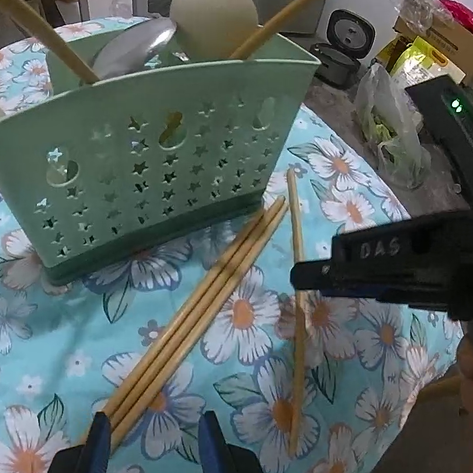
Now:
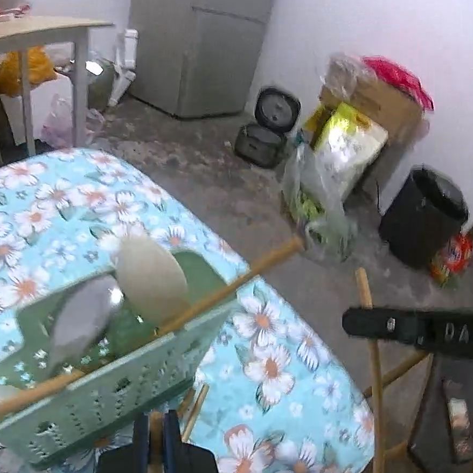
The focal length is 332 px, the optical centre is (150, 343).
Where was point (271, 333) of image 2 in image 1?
[351, 180]
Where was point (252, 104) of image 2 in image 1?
[324, 25]
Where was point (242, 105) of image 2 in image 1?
[314, 28]
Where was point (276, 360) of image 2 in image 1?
[357, 205]
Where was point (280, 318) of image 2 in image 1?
[361, 170]
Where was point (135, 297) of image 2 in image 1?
[191, 22]
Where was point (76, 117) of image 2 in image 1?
[136, 10]
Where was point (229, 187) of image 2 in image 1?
hidden
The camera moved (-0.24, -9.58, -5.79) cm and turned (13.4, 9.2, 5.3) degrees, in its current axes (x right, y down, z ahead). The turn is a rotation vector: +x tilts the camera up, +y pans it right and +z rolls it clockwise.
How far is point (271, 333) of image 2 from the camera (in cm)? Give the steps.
Same point in image 1: (351, 180)
Lens distortion: too large to triangulate
Estimated depth ≈ 36.3 cm
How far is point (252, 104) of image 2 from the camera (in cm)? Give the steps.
Same point in image 1: (324, 25)
Lens distortion: too large to triangulate
Estimated depth ≈ 179.2 cm
